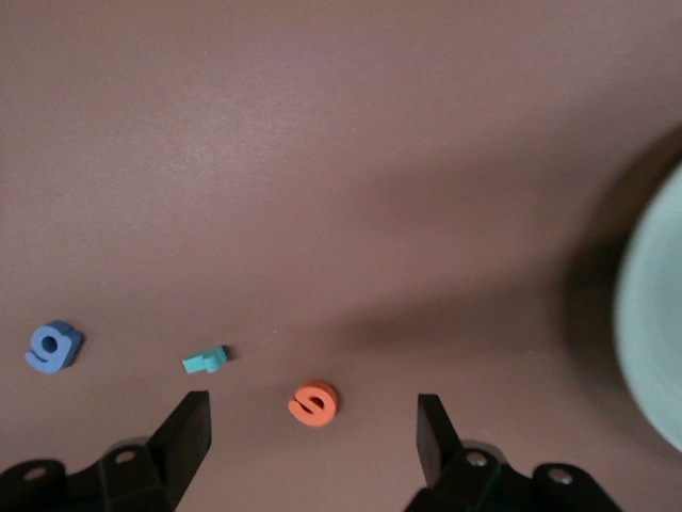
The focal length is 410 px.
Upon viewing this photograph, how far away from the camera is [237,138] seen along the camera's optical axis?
211 millimetres

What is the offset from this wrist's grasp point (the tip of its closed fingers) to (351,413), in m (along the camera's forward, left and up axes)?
(0.078, -0.015, -0.032)

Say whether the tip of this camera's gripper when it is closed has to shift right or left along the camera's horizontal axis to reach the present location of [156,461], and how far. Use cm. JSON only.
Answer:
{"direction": "left", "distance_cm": 4.2}

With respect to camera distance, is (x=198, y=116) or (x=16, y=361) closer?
(x=198, y=116)

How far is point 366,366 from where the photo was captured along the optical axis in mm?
233

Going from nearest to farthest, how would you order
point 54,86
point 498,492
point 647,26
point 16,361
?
1. point 498,492
2. point 647,26
3. point 54,86
4. point 16,361

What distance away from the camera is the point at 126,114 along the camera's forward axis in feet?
0.703

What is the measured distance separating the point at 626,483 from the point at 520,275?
0.139m

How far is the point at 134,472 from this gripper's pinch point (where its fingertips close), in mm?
74

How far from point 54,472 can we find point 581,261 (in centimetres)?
22.4

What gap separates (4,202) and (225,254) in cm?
13.3

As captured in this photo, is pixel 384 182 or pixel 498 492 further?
pixel 384 182

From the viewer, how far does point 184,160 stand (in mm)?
217

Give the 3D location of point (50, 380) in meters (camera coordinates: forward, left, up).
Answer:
(0.261, 0.187, -0.078)

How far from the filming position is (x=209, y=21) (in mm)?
199

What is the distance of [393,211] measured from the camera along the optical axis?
211 millimetres

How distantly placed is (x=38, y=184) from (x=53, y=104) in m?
0.045

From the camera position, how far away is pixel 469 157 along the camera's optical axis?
20.0 centimetres

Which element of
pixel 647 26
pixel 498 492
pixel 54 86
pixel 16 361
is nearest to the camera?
pixel 498 492

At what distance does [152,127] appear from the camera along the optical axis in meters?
0.214

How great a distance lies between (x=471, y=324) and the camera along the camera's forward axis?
22.0 centimetres

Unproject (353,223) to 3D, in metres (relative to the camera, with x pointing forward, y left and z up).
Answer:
(0.214, -0.005, 0.018)

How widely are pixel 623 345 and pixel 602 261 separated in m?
0.041

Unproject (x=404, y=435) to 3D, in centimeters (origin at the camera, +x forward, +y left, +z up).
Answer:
(24.1, -3.6, -10.4)

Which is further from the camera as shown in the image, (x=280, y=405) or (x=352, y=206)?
(x=280, y=405)

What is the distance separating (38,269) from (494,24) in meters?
0.279

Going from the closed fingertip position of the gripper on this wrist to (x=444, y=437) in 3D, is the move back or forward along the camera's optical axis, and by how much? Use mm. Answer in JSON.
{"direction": "back", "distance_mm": 44}
